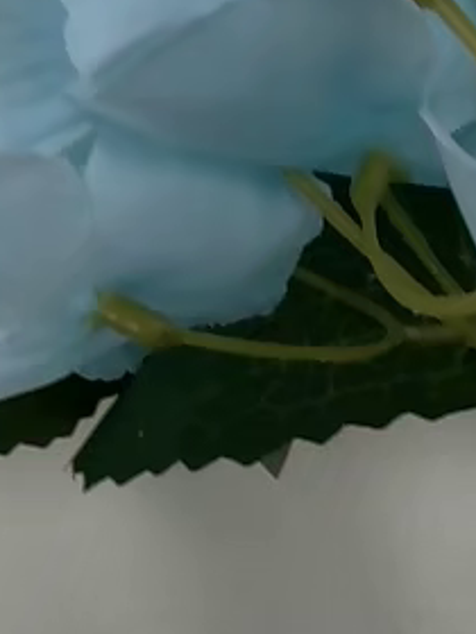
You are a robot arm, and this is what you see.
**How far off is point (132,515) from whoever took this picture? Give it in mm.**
I'd estimate 176 mm.

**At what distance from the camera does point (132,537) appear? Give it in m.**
0.176 m or so.

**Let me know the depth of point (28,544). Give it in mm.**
Depth: 186 mm.

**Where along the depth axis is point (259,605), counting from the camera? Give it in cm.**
Depth: 16.8 cm.

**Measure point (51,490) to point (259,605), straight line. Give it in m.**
The distance is about 0.048 m.

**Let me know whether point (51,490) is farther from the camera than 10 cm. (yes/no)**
yes

